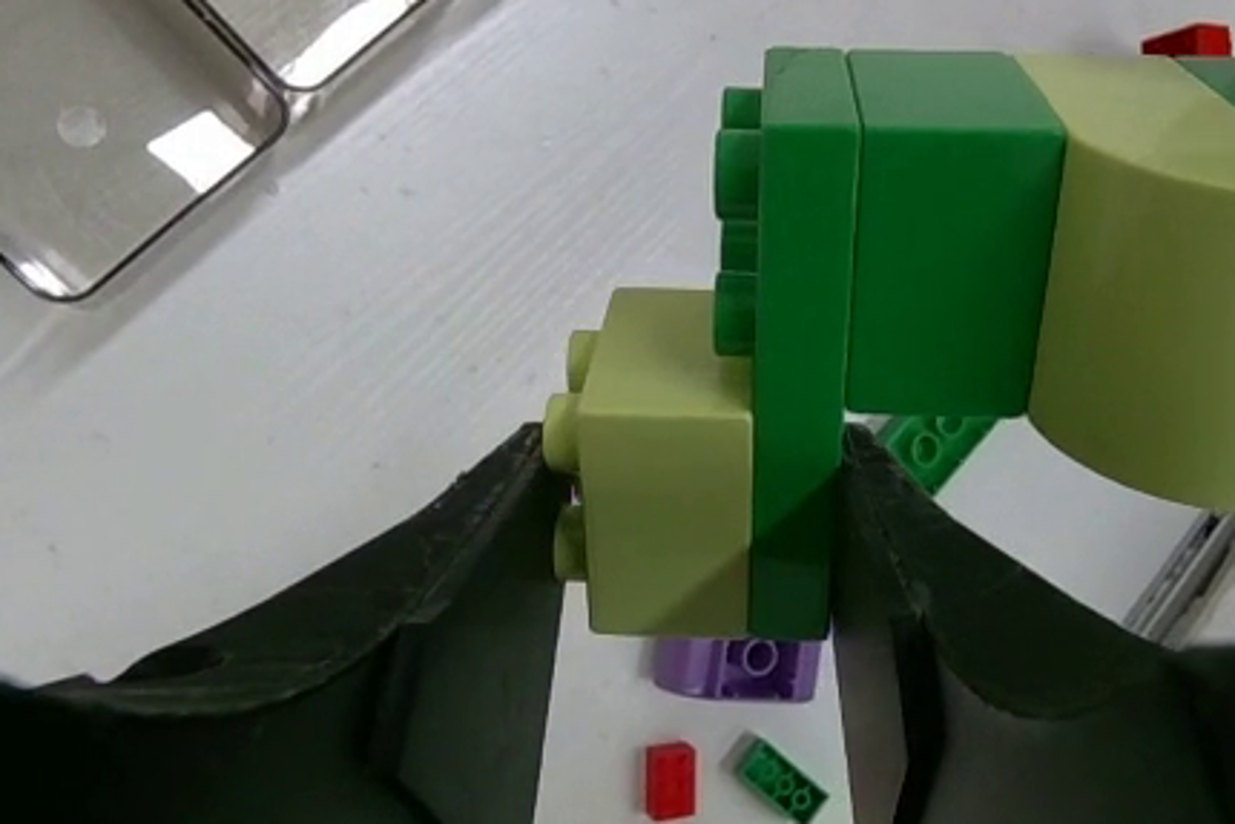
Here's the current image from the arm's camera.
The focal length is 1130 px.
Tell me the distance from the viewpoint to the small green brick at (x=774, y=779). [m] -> That's 0.409 m.
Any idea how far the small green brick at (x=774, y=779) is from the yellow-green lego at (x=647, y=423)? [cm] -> I'd say 32.9 cm.
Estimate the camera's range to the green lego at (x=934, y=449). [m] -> I'd estimate 0.440 m.
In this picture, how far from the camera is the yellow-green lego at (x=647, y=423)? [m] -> 0.121 m from the camera.
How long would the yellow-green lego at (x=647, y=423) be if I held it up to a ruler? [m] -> Maybe 0.043 m.
